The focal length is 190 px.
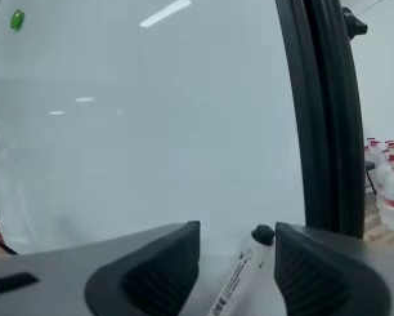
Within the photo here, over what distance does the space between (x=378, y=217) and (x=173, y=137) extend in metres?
2.064

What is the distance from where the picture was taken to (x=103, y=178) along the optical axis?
16.7cm

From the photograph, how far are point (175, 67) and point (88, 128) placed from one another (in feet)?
0.311

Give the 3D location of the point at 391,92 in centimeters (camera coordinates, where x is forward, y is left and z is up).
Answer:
(143.4, -217.0, 67.6)

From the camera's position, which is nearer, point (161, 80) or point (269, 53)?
point (269, 53)

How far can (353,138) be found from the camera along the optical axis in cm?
9.7

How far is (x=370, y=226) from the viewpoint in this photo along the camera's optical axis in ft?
4.130

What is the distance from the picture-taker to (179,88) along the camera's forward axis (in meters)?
0.132

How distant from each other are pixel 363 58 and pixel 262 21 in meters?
2.894

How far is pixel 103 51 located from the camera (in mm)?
147

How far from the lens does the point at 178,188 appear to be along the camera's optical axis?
0.151 m

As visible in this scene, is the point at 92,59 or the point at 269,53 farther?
the point at 92,59

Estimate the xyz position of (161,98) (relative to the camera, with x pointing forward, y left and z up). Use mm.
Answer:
(138, 26, 42)

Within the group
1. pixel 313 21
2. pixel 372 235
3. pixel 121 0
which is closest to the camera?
pixel 313 21

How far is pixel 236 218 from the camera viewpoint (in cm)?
13.8

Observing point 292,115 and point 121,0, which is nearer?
point 292,115

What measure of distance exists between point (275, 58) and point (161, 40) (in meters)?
0.084

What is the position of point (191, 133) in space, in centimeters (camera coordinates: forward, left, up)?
(13.5, 0.4, 1.7)

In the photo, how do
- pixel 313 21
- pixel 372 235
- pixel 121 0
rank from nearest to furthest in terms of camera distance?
1. pixel 313 21
2. pixel 121 0
3. pixel 372 235

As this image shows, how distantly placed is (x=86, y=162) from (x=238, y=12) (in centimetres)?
17.3

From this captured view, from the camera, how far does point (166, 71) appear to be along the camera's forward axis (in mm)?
132

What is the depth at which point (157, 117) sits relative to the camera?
0.465ft

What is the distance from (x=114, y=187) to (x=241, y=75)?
0.136m
